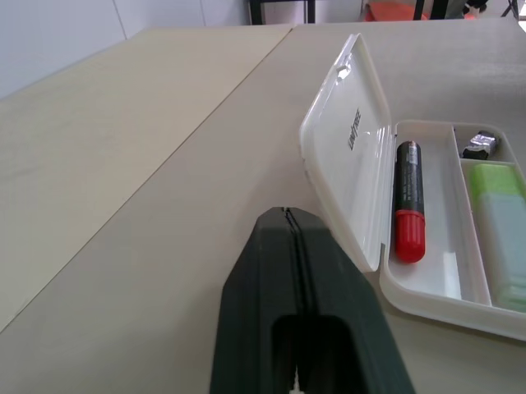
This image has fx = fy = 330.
Operator: Would rotating the camera to the right push the lid at [348, 135] further from the centre of view?
Robot: No.
Operator: Which border of the image, left or right, is farther from the red marker at [409, 219]?
Robot: Left.
Operator: Scanning the photo bottom row first and moving up, which gets encountered earlier, the red marker at [409, 219] or the lid at [348, 135]?
Robot: The red marker.
